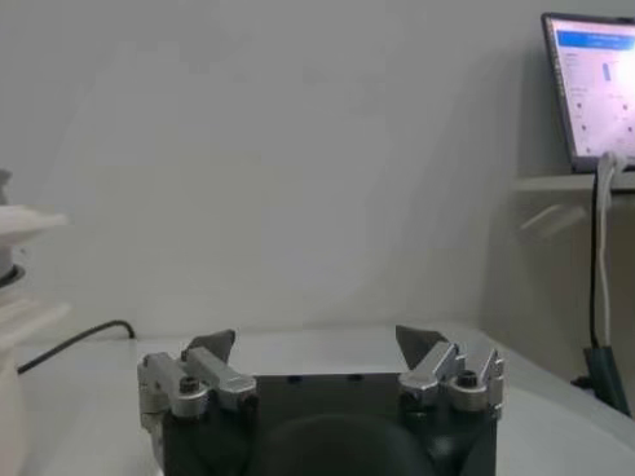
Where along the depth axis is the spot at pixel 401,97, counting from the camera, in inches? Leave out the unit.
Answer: 26.2
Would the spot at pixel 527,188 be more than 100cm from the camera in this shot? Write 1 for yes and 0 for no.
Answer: 0
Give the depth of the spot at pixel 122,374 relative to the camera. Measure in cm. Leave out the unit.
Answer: 49.2
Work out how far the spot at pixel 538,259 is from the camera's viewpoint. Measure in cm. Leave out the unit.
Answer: 73.3
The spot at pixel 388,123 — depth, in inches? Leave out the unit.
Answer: 26.2
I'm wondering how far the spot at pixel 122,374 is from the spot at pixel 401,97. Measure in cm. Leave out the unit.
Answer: 54.7
